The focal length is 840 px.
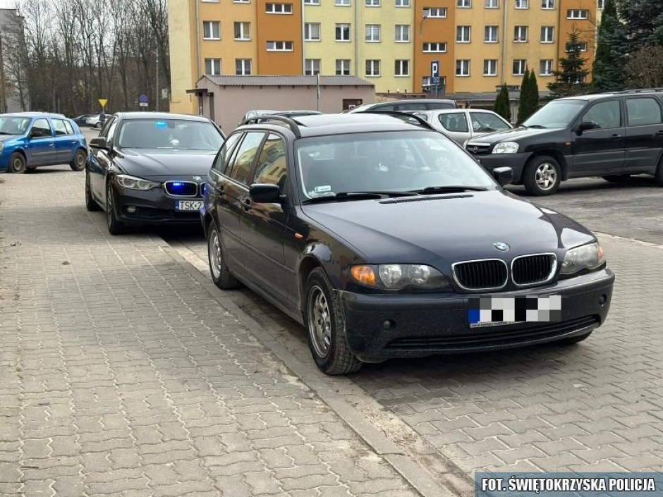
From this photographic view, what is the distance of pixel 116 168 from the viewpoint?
11609 mm

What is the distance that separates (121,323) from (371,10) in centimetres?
6646

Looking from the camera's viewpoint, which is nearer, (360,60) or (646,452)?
(646,452)

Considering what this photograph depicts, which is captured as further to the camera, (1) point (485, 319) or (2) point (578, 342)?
(2) point (578, 342)

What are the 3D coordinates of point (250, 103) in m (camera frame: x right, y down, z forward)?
(-5.14, -9.24, 53.28)

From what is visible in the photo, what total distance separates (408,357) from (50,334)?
9.92 feet

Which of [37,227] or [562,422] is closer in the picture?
[562,422]

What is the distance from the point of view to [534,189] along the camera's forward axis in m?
15.9

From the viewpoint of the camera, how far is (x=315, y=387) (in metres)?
5.23

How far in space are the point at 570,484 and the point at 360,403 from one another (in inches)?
58.0

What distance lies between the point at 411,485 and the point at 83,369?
9.04 feet

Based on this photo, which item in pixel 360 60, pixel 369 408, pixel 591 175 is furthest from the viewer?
pixel 360 60

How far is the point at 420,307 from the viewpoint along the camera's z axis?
4.89 m

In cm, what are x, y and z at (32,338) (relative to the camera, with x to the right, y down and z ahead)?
(-232, 69, 648)

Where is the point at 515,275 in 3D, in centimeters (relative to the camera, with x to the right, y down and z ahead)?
(111, 17, 504)

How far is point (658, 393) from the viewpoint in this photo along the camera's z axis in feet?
16.3

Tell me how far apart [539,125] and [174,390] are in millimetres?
12629

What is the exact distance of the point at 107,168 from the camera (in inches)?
472

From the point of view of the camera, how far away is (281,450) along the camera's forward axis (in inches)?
168

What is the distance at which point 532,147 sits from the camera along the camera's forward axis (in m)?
15.6

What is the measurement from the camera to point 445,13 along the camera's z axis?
7156 centimetres

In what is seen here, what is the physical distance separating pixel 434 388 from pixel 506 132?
12.0 meters

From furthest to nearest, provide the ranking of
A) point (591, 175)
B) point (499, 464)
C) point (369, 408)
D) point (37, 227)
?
point (591, 175), point (37, 227), point (369, 408), point (499, 464)
